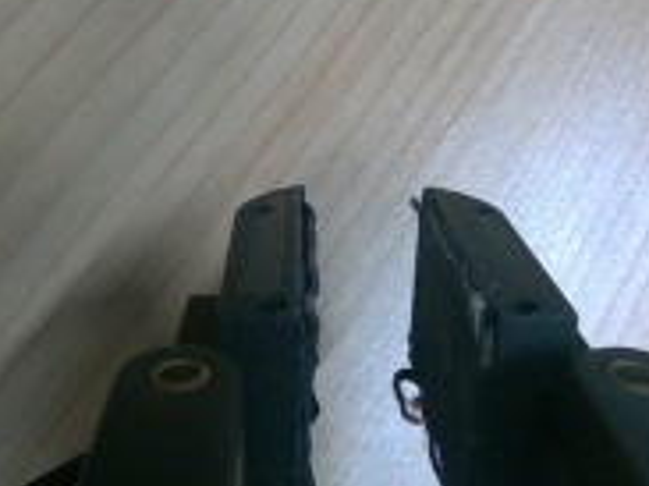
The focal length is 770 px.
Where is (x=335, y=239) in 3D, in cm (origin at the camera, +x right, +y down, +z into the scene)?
(0.2, -0.1, 13.8)

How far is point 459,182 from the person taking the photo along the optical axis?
0.144m

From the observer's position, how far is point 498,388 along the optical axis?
0.252 feet

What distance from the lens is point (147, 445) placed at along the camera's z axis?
6.3cm

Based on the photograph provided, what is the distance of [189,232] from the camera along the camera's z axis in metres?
0.133

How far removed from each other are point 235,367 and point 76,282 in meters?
0.064

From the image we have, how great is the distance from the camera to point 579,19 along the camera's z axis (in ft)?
0.502

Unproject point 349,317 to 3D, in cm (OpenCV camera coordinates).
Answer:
(0.4, 1.3, 13.6)

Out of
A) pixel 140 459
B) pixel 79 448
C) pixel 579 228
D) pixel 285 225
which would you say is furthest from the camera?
pixel 579 228

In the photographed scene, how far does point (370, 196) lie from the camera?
14.0 centimetres

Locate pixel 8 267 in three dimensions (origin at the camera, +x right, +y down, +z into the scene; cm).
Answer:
(-5.3, 0.4, 12.7)

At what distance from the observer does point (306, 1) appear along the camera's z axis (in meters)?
0.143

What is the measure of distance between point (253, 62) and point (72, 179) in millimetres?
39

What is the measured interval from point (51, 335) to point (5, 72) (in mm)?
46

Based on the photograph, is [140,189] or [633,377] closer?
[633,377]

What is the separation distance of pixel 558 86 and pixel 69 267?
0.319ft

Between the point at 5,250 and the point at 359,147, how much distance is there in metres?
0.064

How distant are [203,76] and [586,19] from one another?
0.076 meters

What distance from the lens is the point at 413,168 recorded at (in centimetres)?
14.2

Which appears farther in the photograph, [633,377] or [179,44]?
[179,44]

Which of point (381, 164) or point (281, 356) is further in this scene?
point (381, 164)

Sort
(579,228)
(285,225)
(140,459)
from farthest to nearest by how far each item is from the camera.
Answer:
(579,228)
(285,225)
(140,459)

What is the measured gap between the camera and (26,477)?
123 millimetres
